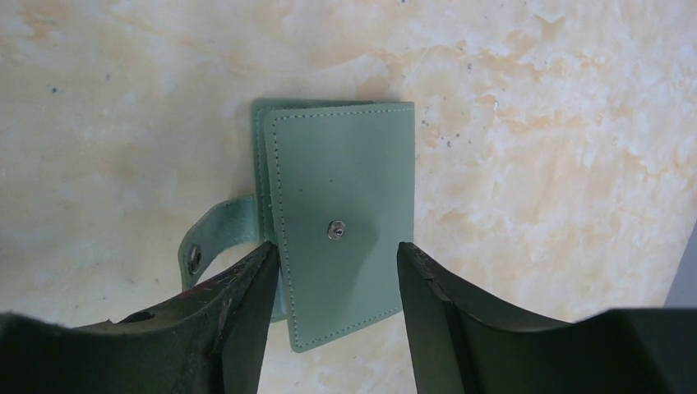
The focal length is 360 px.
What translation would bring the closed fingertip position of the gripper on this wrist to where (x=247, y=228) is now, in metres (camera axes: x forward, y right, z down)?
(0.010, -0.041, -0.007)

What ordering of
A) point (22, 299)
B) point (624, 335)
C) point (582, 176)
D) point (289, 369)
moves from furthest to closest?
point (582, 176)
point (289, 369)
point (22, 299)
point (624, 335)

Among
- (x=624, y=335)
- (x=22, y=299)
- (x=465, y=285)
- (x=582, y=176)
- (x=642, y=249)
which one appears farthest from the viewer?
(x=642, y=249)

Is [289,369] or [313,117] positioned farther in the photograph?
[289,369]

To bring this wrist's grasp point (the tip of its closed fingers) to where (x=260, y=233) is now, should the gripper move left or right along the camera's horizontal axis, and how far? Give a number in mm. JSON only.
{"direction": "left", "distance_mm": 36}

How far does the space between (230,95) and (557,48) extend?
0.201m

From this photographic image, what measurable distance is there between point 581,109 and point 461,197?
0.115m

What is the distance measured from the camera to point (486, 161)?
0.703 feet

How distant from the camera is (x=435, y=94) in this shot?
0.188 meters

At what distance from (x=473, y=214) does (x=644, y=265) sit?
23.7 centimetres

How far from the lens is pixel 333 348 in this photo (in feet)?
0.639

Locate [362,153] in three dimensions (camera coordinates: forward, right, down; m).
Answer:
(0.158, 0.006, -0.020)

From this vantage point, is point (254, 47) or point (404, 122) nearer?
point (254, 47)

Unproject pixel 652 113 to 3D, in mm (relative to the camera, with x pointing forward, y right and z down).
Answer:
(282, 244, -69)

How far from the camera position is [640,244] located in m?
0.319

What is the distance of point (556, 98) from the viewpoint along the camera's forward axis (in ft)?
0.752

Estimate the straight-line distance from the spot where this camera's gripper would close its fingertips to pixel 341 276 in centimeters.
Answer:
2.3

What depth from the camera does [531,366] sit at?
0.164 feet

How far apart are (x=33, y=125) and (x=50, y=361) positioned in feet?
0.393

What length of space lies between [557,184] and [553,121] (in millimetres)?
46

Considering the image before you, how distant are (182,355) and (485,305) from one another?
6.3 cm

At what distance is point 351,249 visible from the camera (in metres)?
0.165

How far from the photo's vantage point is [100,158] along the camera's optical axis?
13.0 cm

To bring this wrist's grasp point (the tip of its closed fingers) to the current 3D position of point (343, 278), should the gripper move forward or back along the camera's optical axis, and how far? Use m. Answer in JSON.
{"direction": "forward", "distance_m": 0.018}

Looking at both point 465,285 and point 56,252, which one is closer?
point 465,285

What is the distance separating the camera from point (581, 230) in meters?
0.273

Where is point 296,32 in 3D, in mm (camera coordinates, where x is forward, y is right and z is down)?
(151, -22, -71)
